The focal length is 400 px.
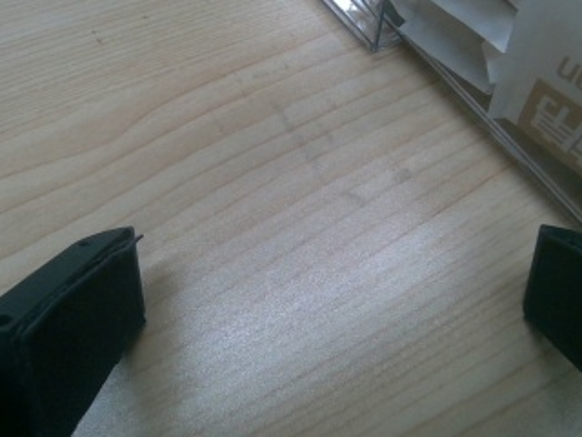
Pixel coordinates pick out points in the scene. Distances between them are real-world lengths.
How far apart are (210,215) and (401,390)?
8.6 cm

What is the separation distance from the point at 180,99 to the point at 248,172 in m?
0.05

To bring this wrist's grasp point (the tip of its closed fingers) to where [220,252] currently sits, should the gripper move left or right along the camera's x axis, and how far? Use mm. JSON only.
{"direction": "left", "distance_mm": 34}

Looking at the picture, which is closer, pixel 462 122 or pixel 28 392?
pixel 28 392

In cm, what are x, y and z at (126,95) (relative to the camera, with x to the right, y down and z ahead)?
(-6.9, -5.2, 16.6)

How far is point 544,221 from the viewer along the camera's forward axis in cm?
14.3

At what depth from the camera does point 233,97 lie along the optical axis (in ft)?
0.54

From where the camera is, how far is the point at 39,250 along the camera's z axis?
0.14 meters

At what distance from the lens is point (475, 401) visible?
0.12 metres

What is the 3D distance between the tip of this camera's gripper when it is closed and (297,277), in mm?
25

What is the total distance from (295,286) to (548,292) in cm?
7.2

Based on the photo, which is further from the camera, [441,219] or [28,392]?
[441,219]

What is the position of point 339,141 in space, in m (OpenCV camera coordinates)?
(0.019, -0.030, 0.156)

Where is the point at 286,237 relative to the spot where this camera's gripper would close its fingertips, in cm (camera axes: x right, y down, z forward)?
(-1.1, -0.1, 2.6)

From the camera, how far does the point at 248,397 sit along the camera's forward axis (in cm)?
12.0

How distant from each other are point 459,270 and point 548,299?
39 millimetres

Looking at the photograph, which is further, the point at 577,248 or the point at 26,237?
the point at 26,237

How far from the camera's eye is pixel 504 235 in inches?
5.50

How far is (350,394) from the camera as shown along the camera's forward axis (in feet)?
0.39

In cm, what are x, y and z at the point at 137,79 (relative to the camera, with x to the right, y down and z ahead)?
(-6.6, -6.0, 17.0)

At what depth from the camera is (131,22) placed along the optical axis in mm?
183

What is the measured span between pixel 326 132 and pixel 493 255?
76 millimetres

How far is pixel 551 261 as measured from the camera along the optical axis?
0.308 feet

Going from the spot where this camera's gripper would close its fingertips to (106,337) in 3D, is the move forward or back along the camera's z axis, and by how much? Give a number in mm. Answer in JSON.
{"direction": "back", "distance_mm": 24}

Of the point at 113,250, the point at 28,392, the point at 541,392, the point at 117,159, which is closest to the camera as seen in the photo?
the point at 28,392

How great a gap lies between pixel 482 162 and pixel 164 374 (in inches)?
5.36

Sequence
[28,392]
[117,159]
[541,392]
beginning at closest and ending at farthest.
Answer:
1. [28,392]
2. [541,392]
3. [117,159]
